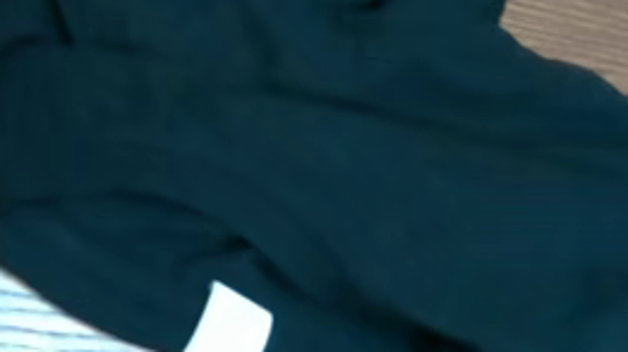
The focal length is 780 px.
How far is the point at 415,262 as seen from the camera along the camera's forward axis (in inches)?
13.25

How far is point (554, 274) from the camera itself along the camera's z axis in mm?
371

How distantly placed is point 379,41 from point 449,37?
0.124ft

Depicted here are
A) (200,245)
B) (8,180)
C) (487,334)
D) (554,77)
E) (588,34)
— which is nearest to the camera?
(8,180)

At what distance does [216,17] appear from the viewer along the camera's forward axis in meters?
0.322

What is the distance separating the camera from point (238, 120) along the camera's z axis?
0.312 m

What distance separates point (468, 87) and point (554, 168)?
5.7 cm

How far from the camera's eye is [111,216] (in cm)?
27.9

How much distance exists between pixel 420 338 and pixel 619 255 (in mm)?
120

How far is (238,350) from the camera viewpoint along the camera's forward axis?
11.51 inches

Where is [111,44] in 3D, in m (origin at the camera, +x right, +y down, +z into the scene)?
(-0.078, -0.051, 0.298)

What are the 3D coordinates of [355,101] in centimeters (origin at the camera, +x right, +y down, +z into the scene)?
(1.6, -3.1, 35.0)

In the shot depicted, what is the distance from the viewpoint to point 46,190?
27.0 centimetres

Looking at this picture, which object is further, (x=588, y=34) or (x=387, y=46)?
(x=588, y=34)

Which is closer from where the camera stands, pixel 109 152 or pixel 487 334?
pixel 109 152

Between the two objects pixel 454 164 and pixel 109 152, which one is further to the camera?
pixel 454 164

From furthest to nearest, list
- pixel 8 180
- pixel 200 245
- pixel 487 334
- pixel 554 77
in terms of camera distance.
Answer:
pixel 554 77
pixel 487 334
pixel 200 245
pixel 8 180

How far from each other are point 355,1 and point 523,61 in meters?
0.089

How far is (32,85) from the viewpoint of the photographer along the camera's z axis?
0.908 ft

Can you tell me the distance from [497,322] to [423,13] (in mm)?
140

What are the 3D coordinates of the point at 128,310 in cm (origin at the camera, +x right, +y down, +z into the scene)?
(-6.7, 4.9, 27.5)

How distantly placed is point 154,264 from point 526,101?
0.200 m

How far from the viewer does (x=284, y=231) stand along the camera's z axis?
12.24 inches
